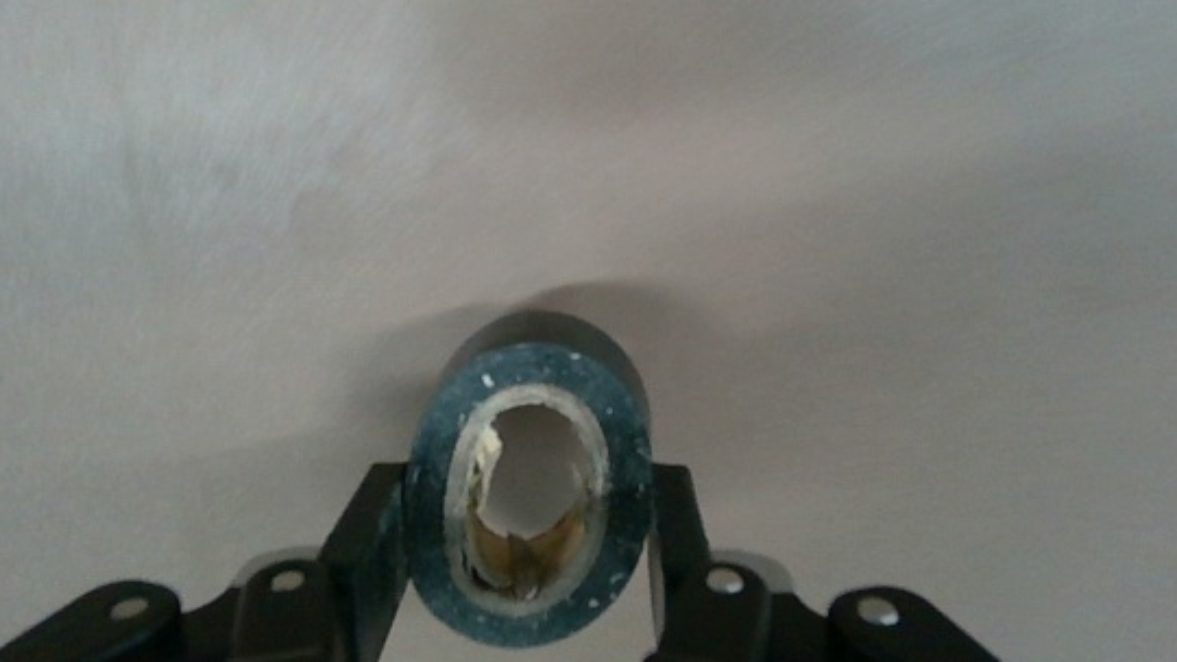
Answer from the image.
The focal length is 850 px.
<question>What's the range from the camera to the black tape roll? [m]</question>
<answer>0.152m</answer>
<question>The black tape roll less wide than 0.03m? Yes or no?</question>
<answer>No</answer>
